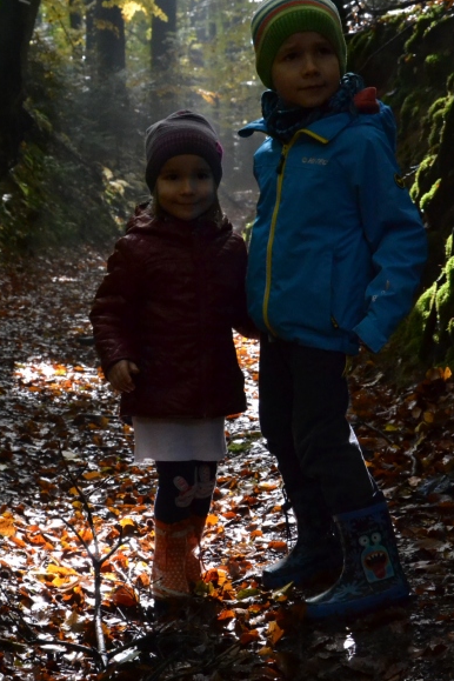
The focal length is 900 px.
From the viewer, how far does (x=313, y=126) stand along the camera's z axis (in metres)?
3.13

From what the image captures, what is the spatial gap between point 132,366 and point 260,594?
1102mm

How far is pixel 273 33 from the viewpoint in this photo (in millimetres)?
3170

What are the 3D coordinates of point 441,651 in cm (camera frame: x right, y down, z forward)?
(66, 95, 285)

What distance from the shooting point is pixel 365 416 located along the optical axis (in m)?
5.40

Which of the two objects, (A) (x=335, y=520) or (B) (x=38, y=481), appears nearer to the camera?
(A) (x=335, y=520)

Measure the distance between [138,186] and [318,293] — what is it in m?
17.9

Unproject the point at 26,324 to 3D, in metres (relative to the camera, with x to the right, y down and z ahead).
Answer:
(-2.15, -0.18, 9.56)

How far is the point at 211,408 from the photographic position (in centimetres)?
339

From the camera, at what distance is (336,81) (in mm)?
3184

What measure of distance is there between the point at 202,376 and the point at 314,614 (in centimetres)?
92

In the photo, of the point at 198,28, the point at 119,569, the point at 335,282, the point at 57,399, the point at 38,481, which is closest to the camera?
the point at 335,282

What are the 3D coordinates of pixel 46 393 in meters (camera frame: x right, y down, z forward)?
(-1.46, 0.43, 7.23)

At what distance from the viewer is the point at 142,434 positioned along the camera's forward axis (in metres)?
3.44

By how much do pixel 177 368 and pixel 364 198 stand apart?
934 mm

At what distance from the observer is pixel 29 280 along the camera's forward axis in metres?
12.0

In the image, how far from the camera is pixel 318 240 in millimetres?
3075

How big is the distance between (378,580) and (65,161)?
50.0ft

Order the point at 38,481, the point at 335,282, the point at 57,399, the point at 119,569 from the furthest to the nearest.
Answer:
the point at 57,399, the point at 38,481, the point at 119,569, the point at 335,282

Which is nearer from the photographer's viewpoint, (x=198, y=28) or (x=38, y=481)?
(x=38, y=481)

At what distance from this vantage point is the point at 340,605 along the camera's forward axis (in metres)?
3.15

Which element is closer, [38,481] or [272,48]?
[272,48]

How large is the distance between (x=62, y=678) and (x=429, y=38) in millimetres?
5390
